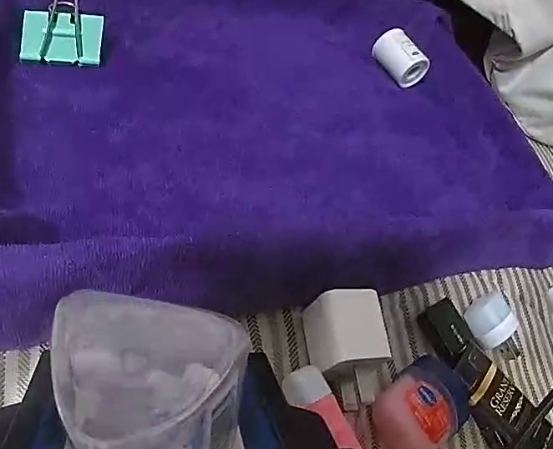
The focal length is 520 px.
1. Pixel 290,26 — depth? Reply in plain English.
Close to 33.3 cm.
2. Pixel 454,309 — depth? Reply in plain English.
Close to 23.8 cm.
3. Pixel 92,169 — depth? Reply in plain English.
Close to 20.8 cm.
